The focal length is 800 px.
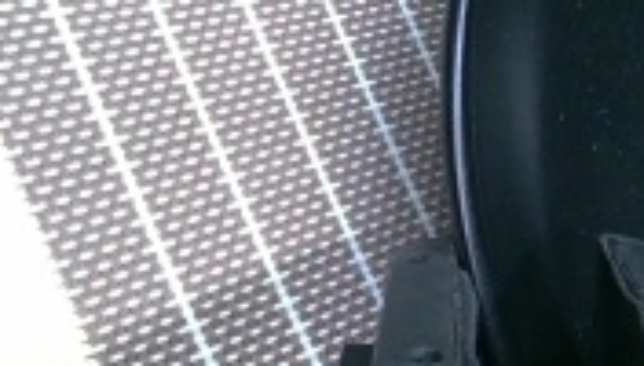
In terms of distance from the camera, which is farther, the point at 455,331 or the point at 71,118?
the point at 71,118

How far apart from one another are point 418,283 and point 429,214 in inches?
1.33

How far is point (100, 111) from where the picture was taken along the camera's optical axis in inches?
4.45

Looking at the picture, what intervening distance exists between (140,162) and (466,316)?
5.1 centimetres

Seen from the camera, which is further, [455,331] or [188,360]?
[188,360]

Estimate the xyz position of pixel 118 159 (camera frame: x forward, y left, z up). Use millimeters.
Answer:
(112, 26, 3)

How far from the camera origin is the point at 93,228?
0.354ft

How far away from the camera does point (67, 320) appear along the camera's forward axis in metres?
0.10

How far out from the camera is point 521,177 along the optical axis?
10.6cm

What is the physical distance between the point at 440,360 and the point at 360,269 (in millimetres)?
44

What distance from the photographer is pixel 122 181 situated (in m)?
0.11

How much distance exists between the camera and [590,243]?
0.360 ft

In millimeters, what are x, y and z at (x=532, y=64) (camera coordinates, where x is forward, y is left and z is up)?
(116, -31, 18)

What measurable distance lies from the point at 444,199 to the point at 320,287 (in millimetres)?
23

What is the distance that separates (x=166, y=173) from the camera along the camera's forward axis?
0.370 ft

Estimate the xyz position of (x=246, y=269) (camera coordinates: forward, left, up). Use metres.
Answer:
(0.111, 0.010, -0.012)

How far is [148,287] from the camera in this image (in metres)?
0.11

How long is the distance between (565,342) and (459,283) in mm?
19

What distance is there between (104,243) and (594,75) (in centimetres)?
7.7

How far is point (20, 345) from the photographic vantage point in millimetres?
101

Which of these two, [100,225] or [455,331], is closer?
[455,331]
